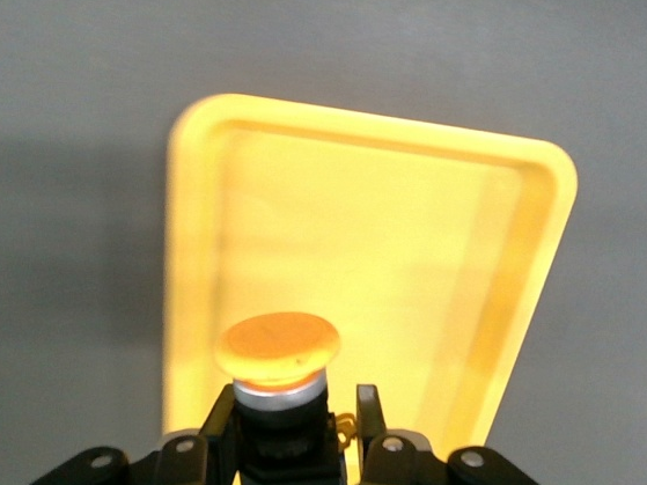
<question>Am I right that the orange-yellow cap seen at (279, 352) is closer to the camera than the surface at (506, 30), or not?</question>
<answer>yep</answer>
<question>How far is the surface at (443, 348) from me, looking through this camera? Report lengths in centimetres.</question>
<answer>37.4 centimetres</answer>
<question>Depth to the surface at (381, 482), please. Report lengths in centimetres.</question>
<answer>9.9 centimetres</answer>
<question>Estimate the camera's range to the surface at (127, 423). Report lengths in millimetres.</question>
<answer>370 millimetres</answer>
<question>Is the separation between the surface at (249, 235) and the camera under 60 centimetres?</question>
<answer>yep</answer>
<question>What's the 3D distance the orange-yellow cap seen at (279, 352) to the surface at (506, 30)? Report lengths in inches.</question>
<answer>10.6 inches</answer>
